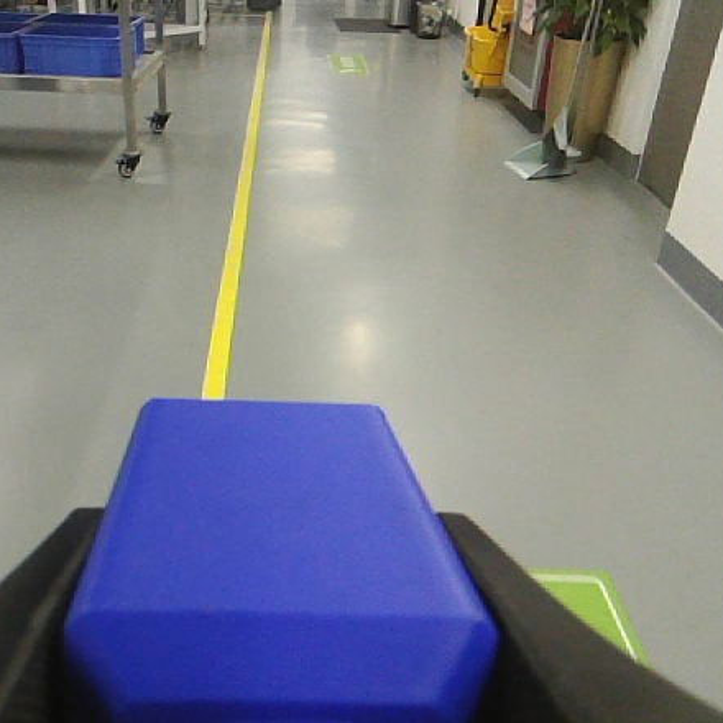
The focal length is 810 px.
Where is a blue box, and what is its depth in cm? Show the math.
Position in the image: (280, 625)
Edge pixels: (76, 594), (478, 594)
Size in pixels = 478 - 76 = 402 px
Actual size: about 4.5 cm
Distance = focal length * actual size / size in pixels = 810 * 4.5 / 402 = 9.1 cm
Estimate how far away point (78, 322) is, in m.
2.293
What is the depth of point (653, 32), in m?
3.387
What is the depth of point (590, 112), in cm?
373.1
